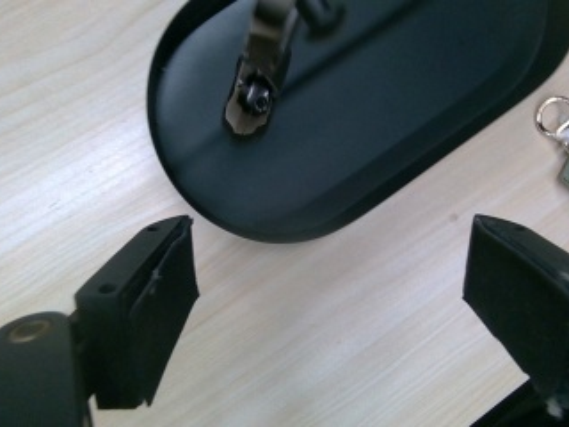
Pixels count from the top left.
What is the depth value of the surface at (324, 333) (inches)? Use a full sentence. Looking through the camera, the surface at (324, 333) is about 10.5 in away.
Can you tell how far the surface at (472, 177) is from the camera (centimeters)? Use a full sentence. In this image, the depth of the surface at (472, 177) is roughly 27.4 cm.
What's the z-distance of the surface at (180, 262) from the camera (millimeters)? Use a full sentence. The surface at (180, 262) sits 89 mm from the camera.
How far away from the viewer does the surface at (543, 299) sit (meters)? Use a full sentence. From the lens, the surface at (543, 299) is about 0.071 m away.
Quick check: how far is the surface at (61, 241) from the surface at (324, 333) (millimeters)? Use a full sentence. The distance of the surface at (61, 241) from the surface at (324, 333) is about 177 mm.
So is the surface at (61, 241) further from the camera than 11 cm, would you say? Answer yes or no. yes
